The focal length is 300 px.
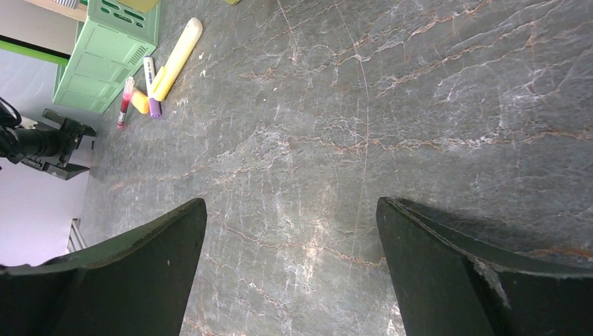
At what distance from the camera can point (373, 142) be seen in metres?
0.163

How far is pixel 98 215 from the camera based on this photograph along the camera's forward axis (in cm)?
57.7

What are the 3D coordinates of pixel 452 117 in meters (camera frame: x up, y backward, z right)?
(0.023, -0.135, 0.071)

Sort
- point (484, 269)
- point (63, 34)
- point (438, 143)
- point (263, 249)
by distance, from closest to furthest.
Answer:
point (484, 269) → point (438, 143) → point (263, 249) → point (63, 34)

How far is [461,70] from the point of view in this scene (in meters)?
0.135

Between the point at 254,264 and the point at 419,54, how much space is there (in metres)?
0.173

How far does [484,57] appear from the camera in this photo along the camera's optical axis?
5.07 inches

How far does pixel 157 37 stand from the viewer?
45.1 cm

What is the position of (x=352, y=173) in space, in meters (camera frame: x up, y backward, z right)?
(-0.002, -0.170, 0.032)

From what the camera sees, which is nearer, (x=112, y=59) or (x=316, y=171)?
(x=316, y=171)

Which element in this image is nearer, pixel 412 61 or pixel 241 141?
pixel 412 61

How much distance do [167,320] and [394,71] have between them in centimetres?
15.2

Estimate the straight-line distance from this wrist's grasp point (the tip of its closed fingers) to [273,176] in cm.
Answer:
7.1

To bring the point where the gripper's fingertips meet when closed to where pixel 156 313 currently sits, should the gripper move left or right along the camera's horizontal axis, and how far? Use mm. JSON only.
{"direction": "left", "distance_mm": 43}

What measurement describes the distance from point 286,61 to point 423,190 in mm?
141

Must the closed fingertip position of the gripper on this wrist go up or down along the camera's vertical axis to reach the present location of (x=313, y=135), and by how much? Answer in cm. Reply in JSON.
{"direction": "up", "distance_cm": 3.8}

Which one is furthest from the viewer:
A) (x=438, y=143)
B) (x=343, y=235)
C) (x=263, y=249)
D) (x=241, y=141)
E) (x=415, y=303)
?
(x=241, y=141)

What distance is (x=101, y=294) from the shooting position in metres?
0.069

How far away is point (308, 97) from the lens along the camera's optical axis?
0.203 m

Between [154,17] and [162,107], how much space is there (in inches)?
6.53

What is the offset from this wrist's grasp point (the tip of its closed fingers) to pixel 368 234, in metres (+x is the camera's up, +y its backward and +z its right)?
(-0.017, -0.009, 0.040)

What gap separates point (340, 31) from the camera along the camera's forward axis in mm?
190

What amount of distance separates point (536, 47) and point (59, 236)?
0.962 meters

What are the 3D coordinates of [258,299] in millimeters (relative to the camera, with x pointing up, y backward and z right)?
(-93, -214, -26)

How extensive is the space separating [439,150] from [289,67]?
12.8 cm

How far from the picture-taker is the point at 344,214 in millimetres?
171

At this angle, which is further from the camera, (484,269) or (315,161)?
(315,161)
